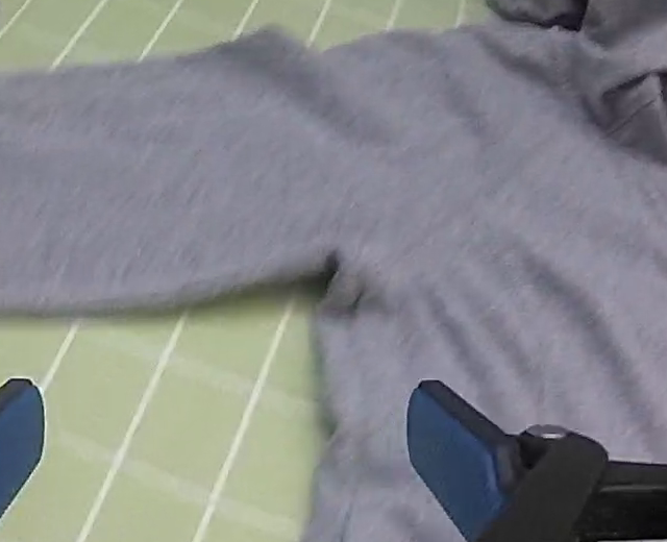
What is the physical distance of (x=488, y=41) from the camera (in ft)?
1.285

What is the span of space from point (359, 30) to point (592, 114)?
0.132 m

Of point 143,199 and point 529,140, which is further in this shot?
point 529,140

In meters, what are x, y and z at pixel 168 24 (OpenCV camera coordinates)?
(-0.082, -0.125, 0.372)

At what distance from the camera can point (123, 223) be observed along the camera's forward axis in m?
0.303

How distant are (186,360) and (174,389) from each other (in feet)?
0.041

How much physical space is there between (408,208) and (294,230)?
5.2cm

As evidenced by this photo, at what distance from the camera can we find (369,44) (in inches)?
15.34

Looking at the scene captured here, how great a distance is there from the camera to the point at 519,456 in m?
0.106

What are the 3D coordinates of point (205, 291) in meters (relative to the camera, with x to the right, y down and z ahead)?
(-0.049, 0.008, 0.295)

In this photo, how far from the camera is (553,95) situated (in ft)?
1.235

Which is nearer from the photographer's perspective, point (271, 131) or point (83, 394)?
point (83, 394)

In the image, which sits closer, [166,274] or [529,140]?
[166,274]

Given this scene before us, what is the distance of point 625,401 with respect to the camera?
1.024 ft

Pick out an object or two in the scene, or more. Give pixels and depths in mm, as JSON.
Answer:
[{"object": "mat", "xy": [144, 453], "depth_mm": 260}, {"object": "hoodie", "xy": [590, 204], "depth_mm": 353}]

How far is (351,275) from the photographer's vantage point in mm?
306

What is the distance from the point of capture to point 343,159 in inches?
13.63

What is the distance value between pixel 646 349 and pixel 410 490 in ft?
0.435
